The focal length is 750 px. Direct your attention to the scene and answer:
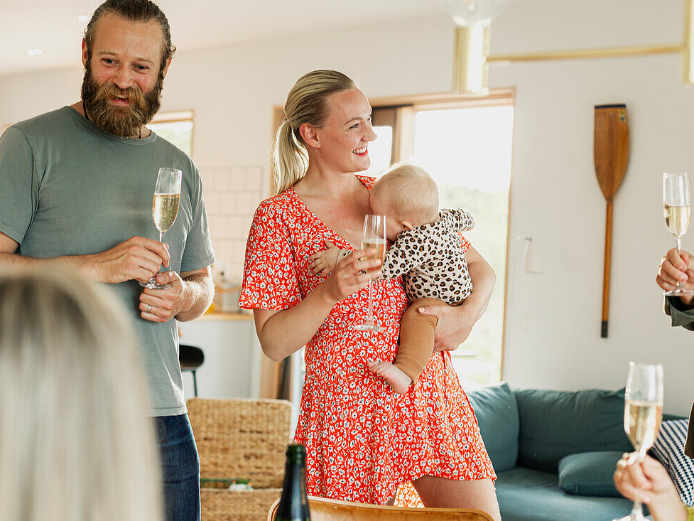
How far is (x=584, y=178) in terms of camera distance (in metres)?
4.40

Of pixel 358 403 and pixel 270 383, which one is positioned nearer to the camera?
pixel 358 403

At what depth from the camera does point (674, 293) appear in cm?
166

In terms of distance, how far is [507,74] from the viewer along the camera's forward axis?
4711 millimetres

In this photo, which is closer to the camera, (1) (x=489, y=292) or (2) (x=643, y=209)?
(1) (x=489, y=292)

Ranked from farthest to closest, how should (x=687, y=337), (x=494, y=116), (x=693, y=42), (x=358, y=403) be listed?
1. (x=494, y=116)
2. (x=687, y=337)
3. (x=358, y=403)
4. (x=693, y=42)

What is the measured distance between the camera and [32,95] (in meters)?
7.11

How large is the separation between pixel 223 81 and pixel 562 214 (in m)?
3.01

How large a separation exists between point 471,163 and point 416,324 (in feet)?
11.3

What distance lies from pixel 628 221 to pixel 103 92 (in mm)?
3360

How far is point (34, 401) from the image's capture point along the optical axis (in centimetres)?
51

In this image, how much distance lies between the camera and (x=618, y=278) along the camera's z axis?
4273 mm

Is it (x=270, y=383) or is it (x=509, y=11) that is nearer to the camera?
(x=509, y=11)

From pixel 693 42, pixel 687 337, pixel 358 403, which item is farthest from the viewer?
pixel 687 337

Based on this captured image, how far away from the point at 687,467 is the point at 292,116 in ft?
8.57

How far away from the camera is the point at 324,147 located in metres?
1.80

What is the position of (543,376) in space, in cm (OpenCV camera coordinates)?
(119, 70, 451)

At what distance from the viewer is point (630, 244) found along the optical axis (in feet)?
13.9

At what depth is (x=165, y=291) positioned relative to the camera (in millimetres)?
1689

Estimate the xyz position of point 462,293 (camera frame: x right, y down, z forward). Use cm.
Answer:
(29, 8, 187)

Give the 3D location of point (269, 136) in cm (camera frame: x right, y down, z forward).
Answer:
(-59, -95, 574)

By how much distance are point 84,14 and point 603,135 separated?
367 cm

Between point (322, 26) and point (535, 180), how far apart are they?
196 centimetres
